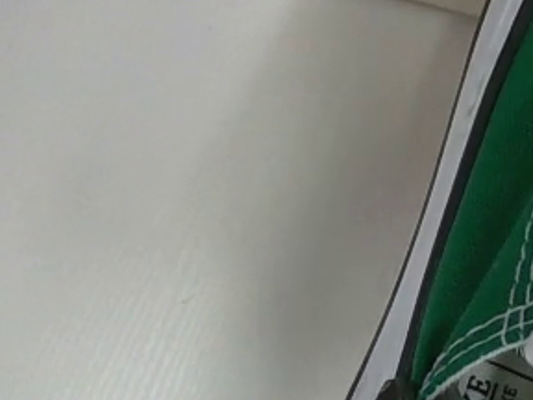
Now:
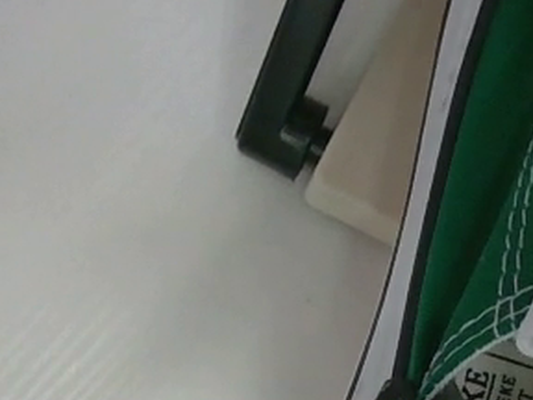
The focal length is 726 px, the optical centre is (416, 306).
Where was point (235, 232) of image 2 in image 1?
out of view
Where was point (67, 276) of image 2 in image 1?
[17, 50]
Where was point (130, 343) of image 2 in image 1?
[79, 92]
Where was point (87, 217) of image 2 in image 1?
[19, 0]
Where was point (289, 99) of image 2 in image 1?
out of view
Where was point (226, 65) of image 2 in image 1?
out of view
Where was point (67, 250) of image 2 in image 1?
[11, 30]
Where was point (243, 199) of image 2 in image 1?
out of view
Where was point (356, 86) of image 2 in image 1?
out of view
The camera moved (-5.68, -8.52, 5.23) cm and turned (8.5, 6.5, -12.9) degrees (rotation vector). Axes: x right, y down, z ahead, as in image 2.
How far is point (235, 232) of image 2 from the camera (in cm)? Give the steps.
In image 1: out of view, so can't triangulate
Estimated depth ≈ 23.6 cm
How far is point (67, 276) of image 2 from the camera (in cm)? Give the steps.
In image 1: (17, 50)
Lens distortion: small
With the camera's turn undone = (17, 50) rotated by (-8.5, -6.5, 12.9) degrees = (-15, 61)
Shift in y = 61 - 276 = -215 px
Pixels from centre = 61 - 306 = -245 px
Depth = (focal length · move down - pixels from centre · move ahead) / shift = (726 · (-8.52) - (-245) · 5.23) / (-215) = (-6185.52 - (-1281.35)) / (-215) = -4904.17 / (-215) = 22.8 cm
